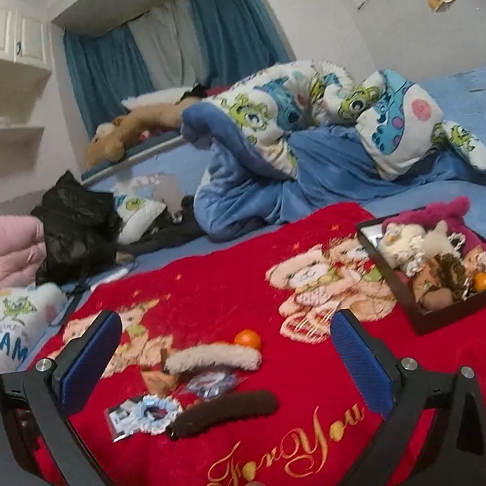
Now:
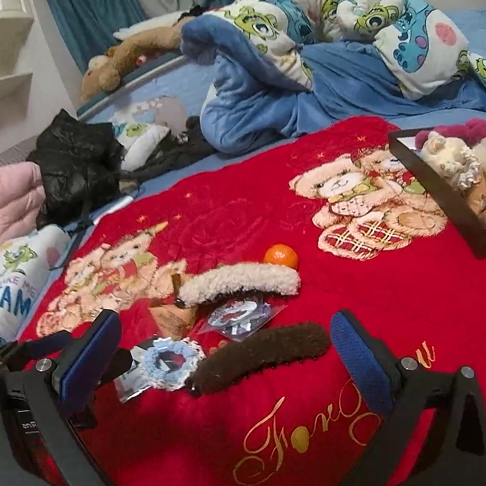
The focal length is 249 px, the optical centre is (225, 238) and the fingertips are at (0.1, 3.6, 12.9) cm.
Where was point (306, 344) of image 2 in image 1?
[260, 404]
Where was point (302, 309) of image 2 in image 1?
[260, 380]
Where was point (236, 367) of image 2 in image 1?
[206, 419]
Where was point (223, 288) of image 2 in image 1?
[200, 361]
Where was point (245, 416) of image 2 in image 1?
[210, 454]
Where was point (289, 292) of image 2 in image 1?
[250, 368]
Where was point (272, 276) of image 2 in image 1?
[238, 354]
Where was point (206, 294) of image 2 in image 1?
[186, 365]
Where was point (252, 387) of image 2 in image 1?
[216, 434]
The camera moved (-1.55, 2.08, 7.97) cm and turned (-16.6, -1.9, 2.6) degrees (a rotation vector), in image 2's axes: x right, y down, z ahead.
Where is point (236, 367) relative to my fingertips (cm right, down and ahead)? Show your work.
Same point in image 1: (206, 419)
Lens distortion: too large to triangulate
Estimated depth ≈ 18.6 cm
Right of the camera ≈ 0.9 cm
Down from the camera ≈ 10.7 cm
Offset = (right, down, depth) - fingertips = (0.9, 10.7, 18.6) - (0.1, 3.6, 12.9) = (0.8, 7.1, 5.7) cm
Would closing now pinch that exact spot? no
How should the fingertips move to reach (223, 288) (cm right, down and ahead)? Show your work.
Same point in image 1: (200, 361)
Lens distortion: too large to triangulate
Estimated depth ≈ 24.4 cm
Right of the camera = (x - centre x) × depth / focal length = (223 - 225) × 24.4 / 249 = -0.2 cm
Down from the camera = (y - centre y) × depth / focal length = (288 - 238) × 24.4 / 249 = 4.9 cm
Offset = (right, down, depth) - fingertips = (-0.2, 4.9, 24.4) - (0.1, 3.6, 12.9) = (-0.3, 1.3, 11.5) cm
Would closing now pinch that exact spot? no
